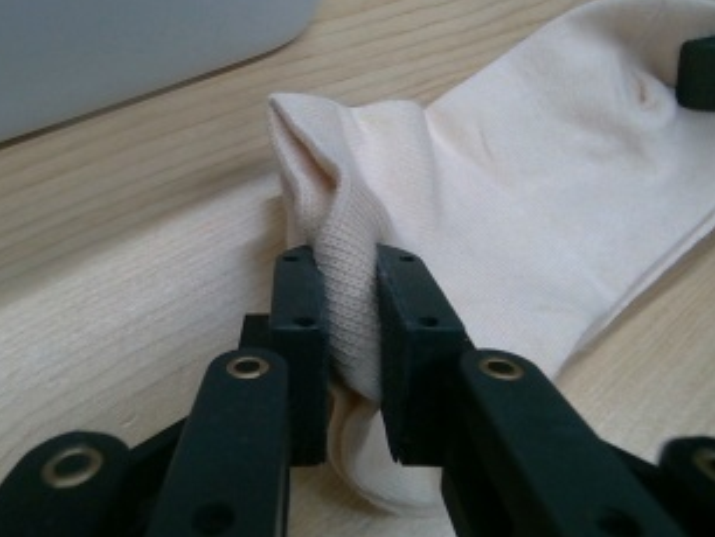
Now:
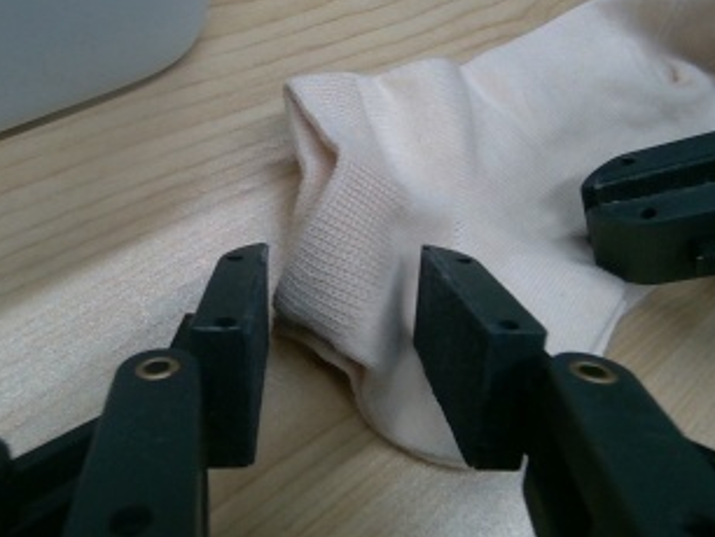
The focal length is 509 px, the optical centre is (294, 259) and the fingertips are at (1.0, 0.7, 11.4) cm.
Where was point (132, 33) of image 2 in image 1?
[276, 12]
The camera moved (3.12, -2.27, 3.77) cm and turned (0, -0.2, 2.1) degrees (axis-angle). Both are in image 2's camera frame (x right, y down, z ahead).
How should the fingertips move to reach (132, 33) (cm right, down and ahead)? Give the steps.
Same point in image 1: (276, 12)
Lens distortion: small
With the camera's turn undone = (276, 12) rotated by (0, 0.2, -2.1) degrees = (269, 13)
Disparity in x = 269 - 132 = 137 px
Pixels from centre = 269 - 294 = -25 px
Depth = (focal length * move right - pixels from centre * move ahead) / disparity = (509 * 3.12 - (-25) * 3.77) / 137 = (1588.08 - (-94.25)) / 137 = 1682.33 / 137 = 12.3 cm
Right of the camera = (x - centre x) * depth / focal length = (132 - 294) * 12.3 / 509 = -3.9 cm
Down from the camera = (y - centre y) * depth / focal length = (33 - 259) * 12.3 / 509 = -5.5 cm
Offset = (right, down, depth) - fingertips = (-3.9, -5.5, 12.3) - (1.0, 0.7, 11.4) = (-4.9, -6.2, 0.9) cm
Between the fingers? no
